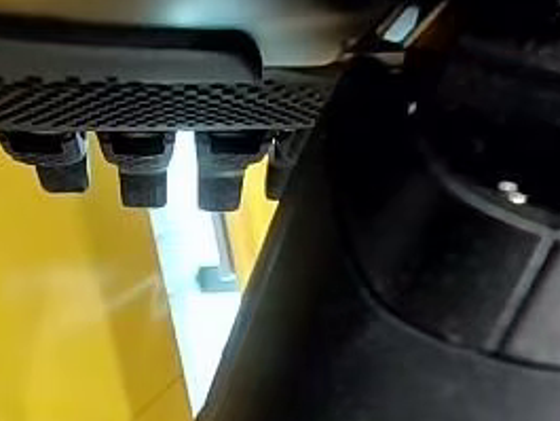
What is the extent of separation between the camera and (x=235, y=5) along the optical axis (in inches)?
2.43

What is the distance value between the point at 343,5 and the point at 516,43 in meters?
0.02

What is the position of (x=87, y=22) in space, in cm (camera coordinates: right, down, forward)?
(-1.9, -1.9, 6.4)

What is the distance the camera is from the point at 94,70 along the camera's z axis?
73 mm

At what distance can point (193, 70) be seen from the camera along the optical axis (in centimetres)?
7.2

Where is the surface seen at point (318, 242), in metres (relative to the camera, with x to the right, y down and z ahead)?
(0.004, 0.004, 0.070)

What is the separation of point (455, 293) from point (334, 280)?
12 millimetres

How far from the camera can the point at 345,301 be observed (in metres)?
0.07

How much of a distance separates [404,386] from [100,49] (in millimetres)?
48

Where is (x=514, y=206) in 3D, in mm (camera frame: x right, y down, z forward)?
(22, 0, 64)

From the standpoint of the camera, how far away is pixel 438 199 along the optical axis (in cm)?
6.4

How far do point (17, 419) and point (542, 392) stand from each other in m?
0.67

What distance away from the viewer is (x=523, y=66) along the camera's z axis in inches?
2.54

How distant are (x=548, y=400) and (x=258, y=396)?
0.100 ft

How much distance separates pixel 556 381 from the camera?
0.223 ft

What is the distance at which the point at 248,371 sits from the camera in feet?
0.25

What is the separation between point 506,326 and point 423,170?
17mm

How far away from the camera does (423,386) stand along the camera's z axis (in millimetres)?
68
